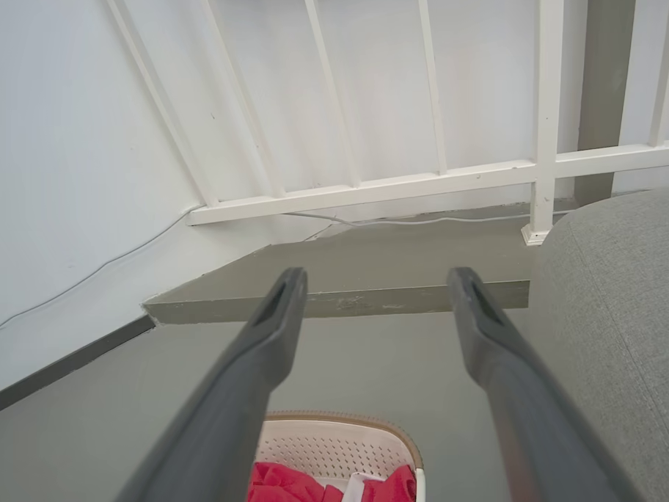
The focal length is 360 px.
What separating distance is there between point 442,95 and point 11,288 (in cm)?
109.6

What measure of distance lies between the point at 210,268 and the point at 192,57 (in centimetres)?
54.0

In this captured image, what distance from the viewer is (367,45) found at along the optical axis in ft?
2.807

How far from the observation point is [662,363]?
227 millimetres

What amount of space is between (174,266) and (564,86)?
1.099 meters

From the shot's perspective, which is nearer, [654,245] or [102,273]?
[654,245]

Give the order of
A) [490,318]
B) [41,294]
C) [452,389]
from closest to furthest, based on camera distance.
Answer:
[490,318]
[452,389]
[41,294]

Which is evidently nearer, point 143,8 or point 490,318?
point 490,318

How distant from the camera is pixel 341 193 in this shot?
2.694 ft

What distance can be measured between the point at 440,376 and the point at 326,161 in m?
0.681

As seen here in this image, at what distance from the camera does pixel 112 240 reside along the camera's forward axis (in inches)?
35.49

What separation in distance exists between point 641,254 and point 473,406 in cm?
37.4

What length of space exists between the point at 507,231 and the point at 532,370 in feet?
2.801

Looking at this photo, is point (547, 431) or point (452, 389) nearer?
point (547, 431)

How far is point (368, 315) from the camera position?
82.1cm

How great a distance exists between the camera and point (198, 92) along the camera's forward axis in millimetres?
876

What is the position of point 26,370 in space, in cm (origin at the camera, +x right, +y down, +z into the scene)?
(-75.3, 29.3, 91.1)

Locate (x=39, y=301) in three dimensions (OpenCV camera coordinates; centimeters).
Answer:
(-68.5, 11.7, 87.0)

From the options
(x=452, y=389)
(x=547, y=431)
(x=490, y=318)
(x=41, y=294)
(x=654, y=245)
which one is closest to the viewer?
(x=547, y=431)

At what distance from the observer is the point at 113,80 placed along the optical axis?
792mm

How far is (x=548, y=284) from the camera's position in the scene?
39.7 cm

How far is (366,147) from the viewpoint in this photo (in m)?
1.002

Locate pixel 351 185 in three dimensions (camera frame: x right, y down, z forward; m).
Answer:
(0.040, -0.151, 0.824)
